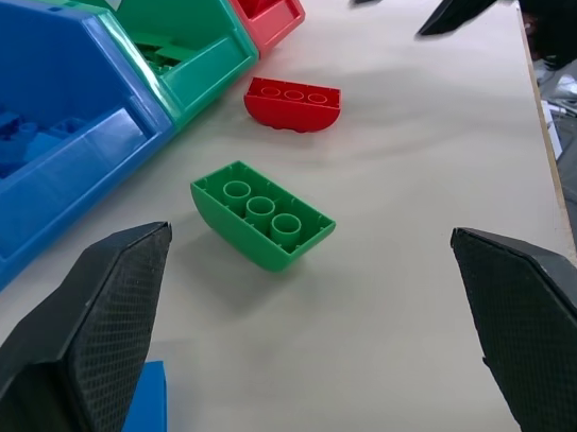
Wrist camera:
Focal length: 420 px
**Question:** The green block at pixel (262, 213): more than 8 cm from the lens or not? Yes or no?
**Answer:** Yes.

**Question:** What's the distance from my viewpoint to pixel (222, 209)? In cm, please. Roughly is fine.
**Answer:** 18 cm.

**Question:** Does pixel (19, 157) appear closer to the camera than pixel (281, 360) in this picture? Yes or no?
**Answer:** No.

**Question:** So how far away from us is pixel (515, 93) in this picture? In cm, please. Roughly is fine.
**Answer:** 37 cm.

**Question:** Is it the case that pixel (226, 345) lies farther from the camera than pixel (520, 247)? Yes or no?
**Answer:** Yes.

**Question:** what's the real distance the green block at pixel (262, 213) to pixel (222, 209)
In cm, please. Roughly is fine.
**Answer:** 2 cm.

